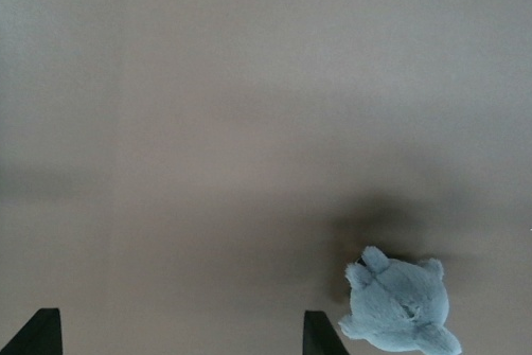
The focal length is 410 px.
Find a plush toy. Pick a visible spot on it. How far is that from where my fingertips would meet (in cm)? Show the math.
Where the fingertips would meet: at (182, 333), depth ≈ 16.4 cm
Plush toy: at (401, 307), depth ≈ 38.1 cm
Forward = object depth − fingertip depth = 38.1 − 16.4 = 21.7 cm
Right of the fingertips ≈ 19.1 cm
Down from the fingertips ≈ 5.9 cm
Distance = √(forward² + right² + down²) = √(21.7² + 19.1² + 5.9²) = 29.5 cm
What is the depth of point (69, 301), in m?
0.412
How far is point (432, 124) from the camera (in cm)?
40.2
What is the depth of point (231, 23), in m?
0.358
